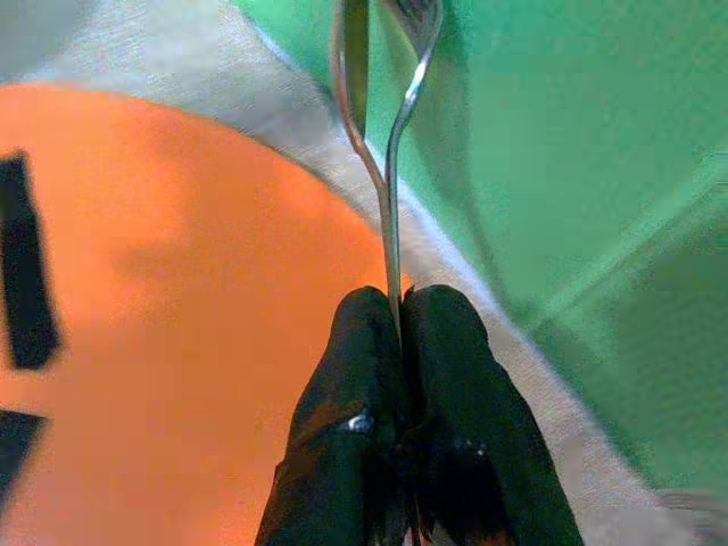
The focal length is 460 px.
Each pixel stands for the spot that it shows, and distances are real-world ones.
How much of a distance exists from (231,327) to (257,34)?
0.533 ft

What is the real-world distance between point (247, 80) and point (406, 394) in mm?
203

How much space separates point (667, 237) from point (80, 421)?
0.176 meters

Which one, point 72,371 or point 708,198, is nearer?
point 708,198

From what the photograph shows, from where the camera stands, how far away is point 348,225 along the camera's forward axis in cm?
18.9

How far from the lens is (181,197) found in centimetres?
19.0

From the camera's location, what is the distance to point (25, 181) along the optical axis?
0.187 m

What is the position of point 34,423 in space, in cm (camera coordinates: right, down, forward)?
(-10.6, 4.9, 14.8)

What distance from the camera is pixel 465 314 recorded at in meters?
0.082

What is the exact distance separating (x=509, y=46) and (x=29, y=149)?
0.646ft

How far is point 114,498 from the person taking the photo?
139 millimetres

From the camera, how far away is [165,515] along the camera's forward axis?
137mm

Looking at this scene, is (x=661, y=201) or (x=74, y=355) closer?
(x=661, y=201)

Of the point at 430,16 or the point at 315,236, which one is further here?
the point at 315,236

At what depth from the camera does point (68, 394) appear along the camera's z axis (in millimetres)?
152

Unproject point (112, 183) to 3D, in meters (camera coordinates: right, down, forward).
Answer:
(-0.104, -0.036, 0.190)

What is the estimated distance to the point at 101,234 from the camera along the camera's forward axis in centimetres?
17.8

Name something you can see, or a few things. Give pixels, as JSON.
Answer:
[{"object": "fork", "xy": [414, 24]}]
